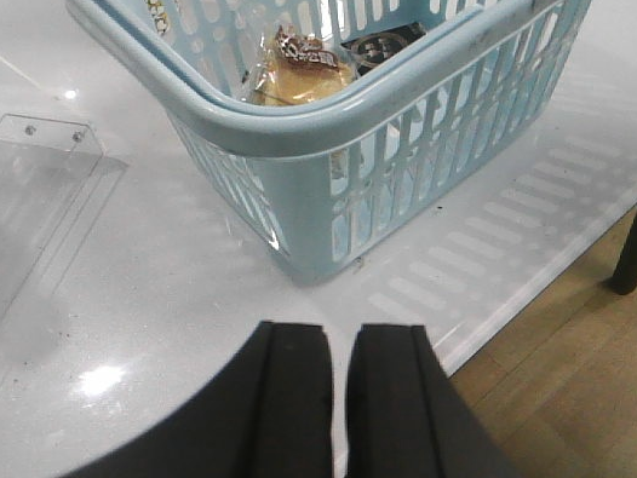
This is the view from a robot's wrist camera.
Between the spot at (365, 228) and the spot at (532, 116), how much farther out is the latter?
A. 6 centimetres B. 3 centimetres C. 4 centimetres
A. 6 centimetres
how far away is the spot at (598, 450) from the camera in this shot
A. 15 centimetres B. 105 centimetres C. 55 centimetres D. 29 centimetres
B. 105 centimetres
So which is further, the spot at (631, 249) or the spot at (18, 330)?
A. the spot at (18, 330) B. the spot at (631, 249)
B. the spot at (631, 249)
